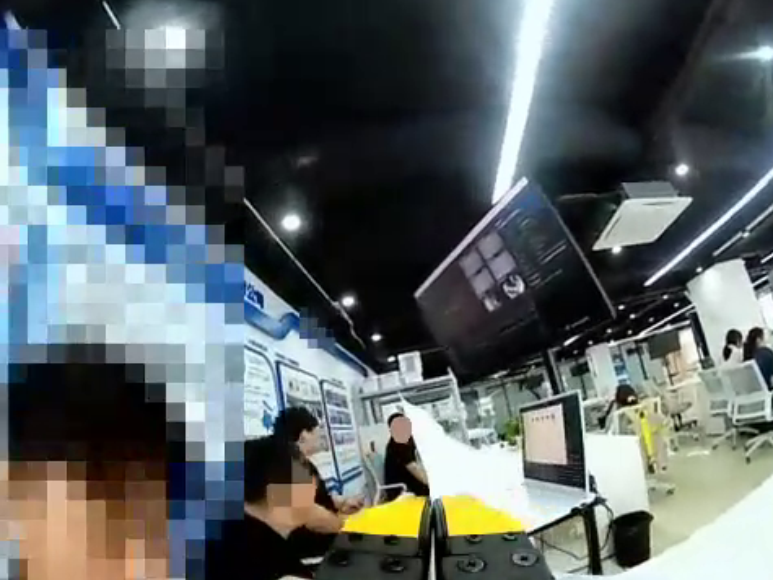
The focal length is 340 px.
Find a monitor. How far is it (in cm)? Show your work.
Location: (515, 290)
Edges: (470, 233), (541, 350)
Span in pixels = √((541 - 470)² + (350 - 233)²) = 137 px
Actual span ≈ 34.3 cm
Distance from the camera = focal length · actual span / span in pixels = 340 · 34.3 / 137 = 85.1 cm
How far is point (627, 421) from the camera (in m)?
2.232
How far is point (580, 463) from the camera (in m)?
0.675
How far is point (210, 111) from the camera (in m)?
1.346
